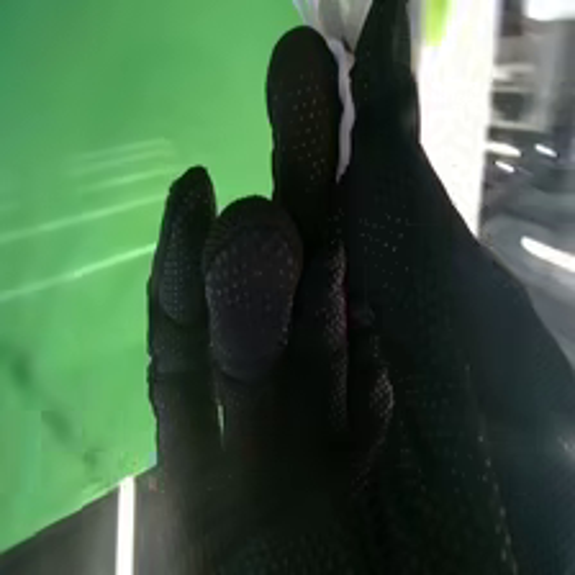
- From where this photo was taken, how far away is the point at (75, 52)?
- 0.898m.
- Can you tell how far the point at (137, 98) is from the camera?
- 1.005m.
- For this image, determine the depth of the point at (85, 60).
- 0.913m.
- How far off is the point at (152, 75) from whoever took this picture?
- 1.008m.
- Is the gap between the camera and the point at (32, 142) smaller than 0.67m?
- No.
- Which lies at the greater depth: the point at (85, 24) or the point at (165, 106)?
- The point at (165, 106).
